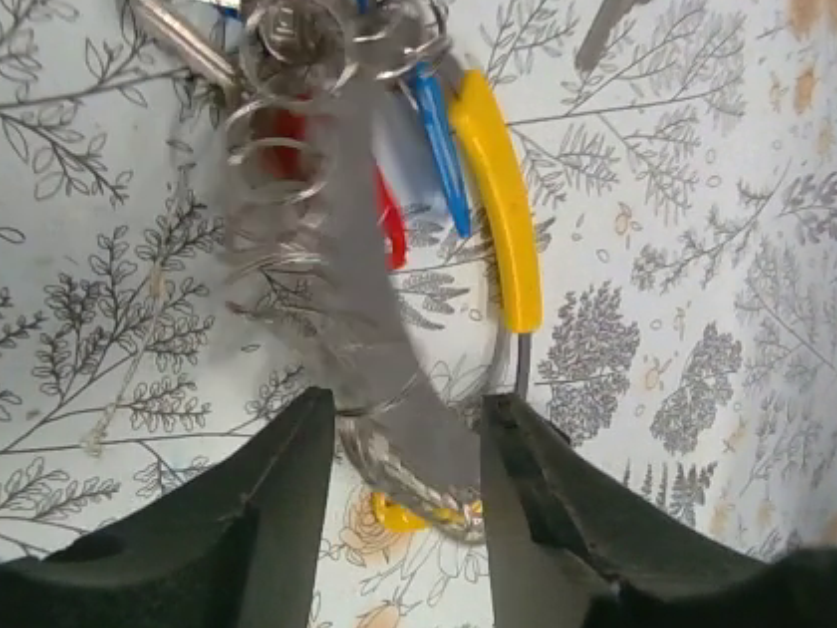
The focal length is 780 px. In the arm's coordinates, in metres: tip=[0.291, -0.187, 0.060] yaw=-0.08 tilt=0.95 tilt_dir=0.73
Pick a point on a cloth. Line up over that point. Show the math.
Cloth: pixel (760, 186)
Spot straight below the gripper: (261, 353)
Error right in the image ~ 0.250 m
Error up in the image ~ 0.026 m
Image right, in the arm's axes = (cos(yaw), sin(yaw)) = (cos(-0.08), sin(-0.08)) = (0.997, -0.080)
Image up, in the arm's axes = (-sin(yaw), cos(yaw)) = (0.080, 0.997)
Move = error right * image right + error up * image up = 0.250 * (0.997, -0.080) + 0.026 * (0.080, 0.997) = (0.251, 0.006) m
New position = tip + move = (0.291, -0.187) + (0.251, 0.006) = (0.542, -0.181) m
Length of the move = sqrt(0.251**2 + 0.006**2) = 0.251 m
Lined up before moving (within 0.02 m)? 0.251 >= 0.02, so no
